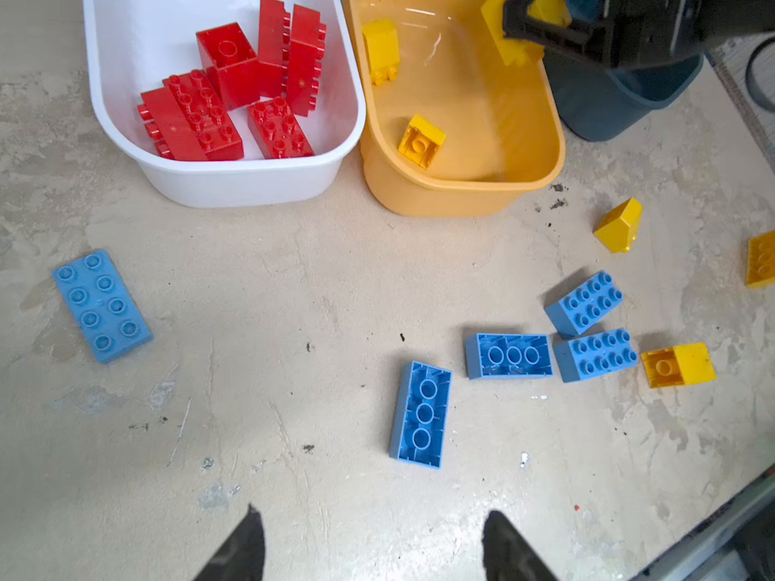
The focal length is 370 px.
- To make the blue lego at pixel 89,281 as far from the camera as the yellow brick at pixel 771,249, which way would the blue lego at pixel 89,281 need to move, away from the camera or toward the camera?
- away from the camera
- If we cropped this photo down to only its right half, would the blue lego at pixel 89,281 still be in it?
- no
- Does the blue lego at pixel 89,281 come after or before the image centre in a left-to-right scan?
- before
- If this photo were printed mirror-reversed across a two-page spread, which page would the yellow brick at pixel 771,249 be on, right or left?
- left
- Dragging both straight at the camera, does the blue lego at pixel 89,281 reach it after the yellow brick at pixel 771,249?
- no
